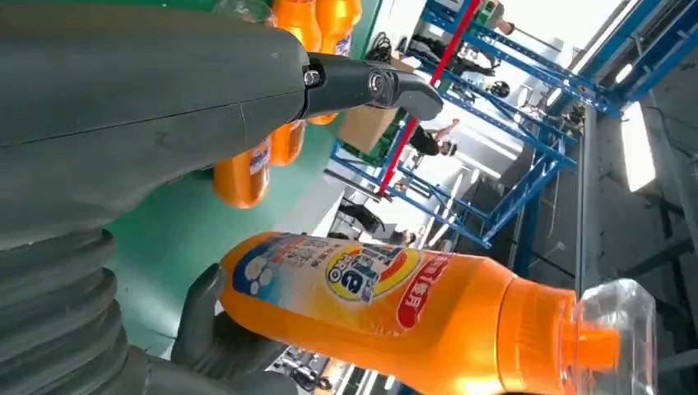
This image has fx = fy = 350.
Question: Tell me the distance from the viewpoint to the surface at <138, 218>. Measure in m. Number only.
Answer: 0.423

